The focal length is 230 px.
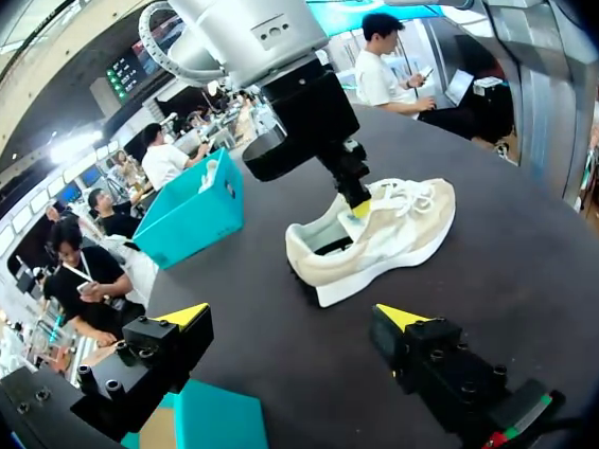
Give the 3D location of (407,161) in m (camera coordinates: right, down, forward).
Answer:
(0.263, -0.152, 0.484)

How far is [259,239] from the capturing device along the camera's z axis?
49.7 centimetres

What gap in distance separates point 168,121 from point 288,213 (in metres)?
5.92

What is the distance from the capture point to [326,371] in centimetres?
23.9

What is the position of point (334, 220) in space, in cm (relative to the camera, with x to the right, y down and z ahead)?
(5.1, -0.5, 32.3)

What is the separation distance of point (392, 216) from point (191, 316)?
0.24 meters

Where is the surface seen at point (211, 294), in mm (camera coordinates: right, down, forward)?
(-182, 147, 425)

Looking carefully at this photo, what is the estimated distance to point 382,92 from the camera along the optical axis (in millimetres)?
1051

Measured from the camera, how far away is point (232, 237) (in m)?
0.55

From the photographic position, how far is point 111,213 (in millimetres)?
1513

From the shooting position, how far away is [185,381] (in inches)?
2.64

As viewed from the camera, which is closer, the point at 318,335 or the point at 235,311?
the point at 318,335

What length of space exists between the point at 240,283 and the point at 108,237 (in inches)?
74.05

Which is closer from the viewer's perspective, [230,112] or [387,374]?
[387,374]

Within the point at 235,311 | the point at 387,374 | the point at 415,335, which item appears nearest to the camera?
the point at 415,335

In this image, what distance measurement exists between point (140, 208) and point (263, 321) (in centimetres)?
237.9

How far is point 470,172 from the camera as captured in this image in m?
0.37

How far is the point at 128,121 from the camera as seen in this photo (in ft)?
14.44

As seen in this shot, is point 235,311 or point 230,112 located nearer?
point 235,311

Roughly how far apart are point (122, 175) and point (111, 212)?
2340 mm

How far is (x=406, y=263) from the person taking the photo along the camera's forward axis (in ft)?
0.95

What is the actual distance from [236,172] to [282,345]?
63.5 cm

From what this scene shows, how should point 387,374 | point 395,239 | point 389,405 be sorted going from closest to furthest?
1. point 389,405
2. point 387,374
3. point 395,239
